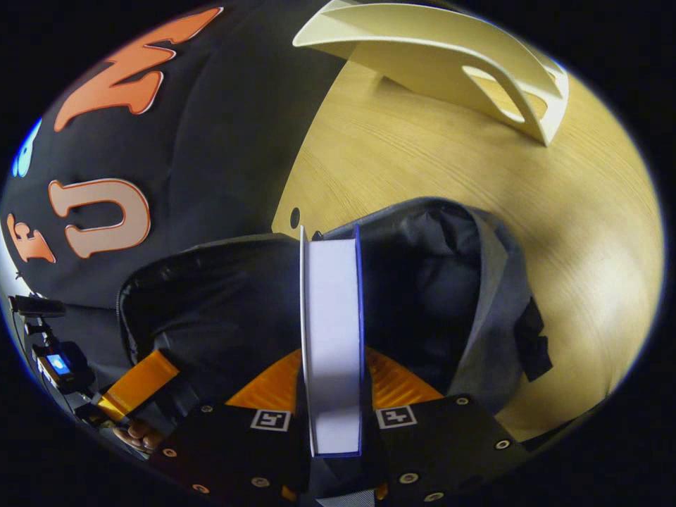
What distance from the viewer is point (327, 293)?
12.5 centimetres

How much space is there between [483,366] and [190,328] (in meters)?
0.22

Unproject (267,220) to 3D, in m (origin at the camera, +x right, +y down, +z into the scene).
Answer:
(-0.229, -0.126, 0.711)

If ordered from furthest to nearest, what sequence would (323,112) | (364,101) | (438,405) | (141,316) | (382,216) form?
(323,112), (364,101), (382,216), (141,316), (438,405)

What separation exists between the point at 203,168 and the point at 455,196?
52.3 centimetres

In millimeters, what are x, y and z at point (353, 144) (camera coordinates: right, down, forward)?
(29, -211, 344)

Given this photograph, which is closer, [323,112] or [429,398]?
[429,398]

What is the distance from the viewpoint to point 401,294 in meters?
0.23

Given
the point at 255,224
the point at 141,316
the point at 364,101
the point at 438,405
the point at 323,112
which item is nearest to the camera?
the point at 438,405

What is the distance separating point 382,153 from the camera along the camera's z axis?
290mm

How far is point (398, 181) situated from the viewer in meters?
0.27

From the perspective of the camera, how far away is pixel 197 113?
31.5 centimetres

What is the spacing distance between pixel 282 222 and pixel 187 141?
1.221ft

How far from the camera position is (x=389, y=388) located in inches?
3.46

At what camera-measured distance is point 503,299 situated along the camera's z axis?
127mm

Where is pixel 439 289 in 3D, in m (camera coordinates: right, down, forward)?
(0.097, 0.038, 0.198)

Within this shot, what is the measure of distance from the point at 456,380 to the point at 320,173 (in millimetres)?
448

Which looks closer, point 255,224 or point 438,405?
point 438,405

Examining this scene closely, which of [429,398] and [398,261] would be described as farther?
[398,261]

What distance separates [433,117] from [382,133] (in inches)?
3.61

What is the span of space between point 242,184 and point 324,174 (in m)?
0.26

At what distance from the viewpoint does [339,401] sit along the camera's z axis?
0.10 m

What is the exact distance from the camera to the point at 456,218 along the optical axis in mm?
176
